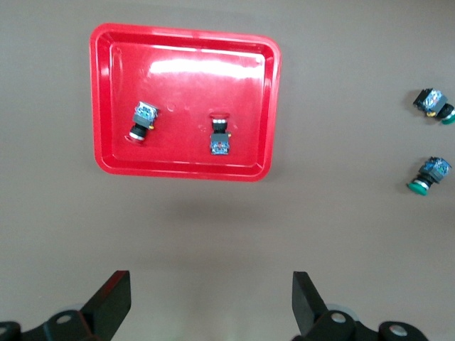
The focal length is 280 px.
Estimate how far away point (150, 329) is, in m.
0.639
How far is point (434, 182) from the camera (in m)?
0.585
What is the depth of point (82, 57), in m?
0.497
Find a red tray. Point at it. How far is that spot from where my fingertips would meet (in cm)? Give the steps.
Where the fingertips would meet: at (212, 277), depth ≈ 16.4 cm
Red tray: at (196, 74), depth ≈ 51.3 cm
Forward = object depth - fingertip depth = 51.3 - 16.4 = 34.9 cm
Right of the fingertips ≈ -5.2 cm
Down from the fingertips ≈ -24.7 cm
Total distance = sqrt(forward^2 + right^2 + down^2) = sqrt(34.9^2 + (-5.2)^2 + (-24.7)^2) = 43.1 cm
